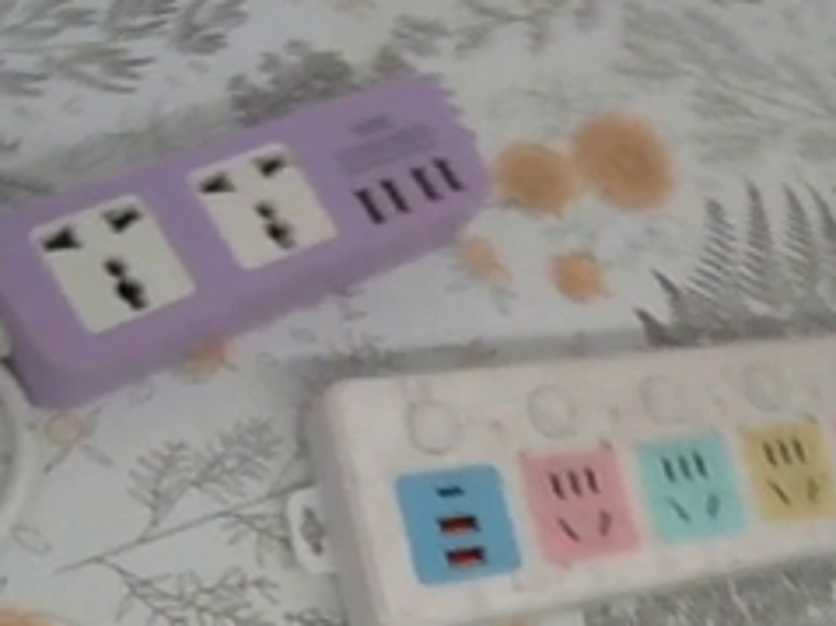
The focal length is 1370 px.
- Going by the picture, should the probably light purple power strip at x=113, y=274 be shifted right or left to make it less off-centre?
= right
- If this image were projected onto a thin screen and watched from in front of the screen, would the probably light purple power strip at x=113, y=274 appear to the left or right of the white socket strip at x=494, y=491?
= left
